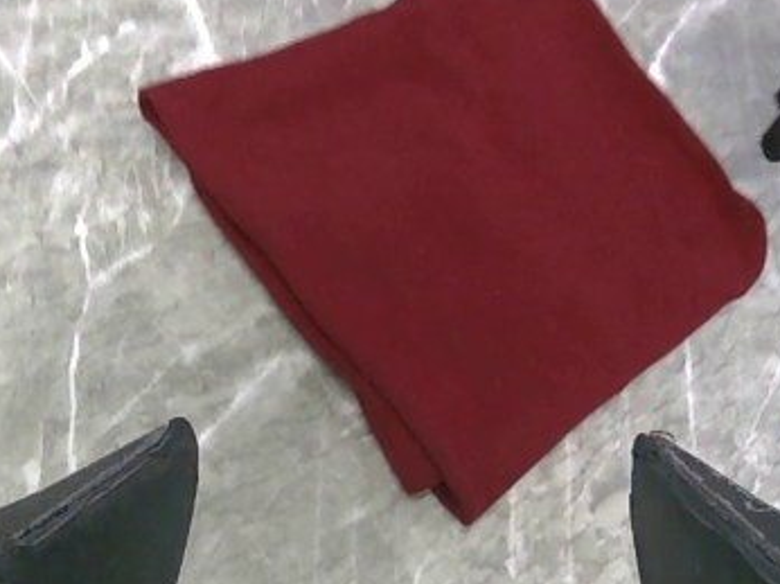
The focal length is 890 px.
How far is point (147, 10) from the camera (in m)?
0.391
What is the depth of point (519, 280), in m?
0.414
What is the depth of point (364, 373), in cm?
36.4
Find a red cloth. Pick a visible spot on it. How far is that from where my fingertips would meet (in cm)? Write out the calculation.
Where the fingertips would meet: pixel (410, 451), depth ≈ 14.9 cm
Red cloth: pixel (456, 181), depth ≈ 41.9 cm
Forward = object depth − fingertip depth = 41.9 − 14.9 = 27.0 cm
Right of the fingertips ≈ 1.1 cm
Down from the fingertips ≈ -9.6 cm
Straight-line distance = √(forward² + right² + down²) = √(27.0² + 1.1² + (-9.6)²) = 28.7 cm
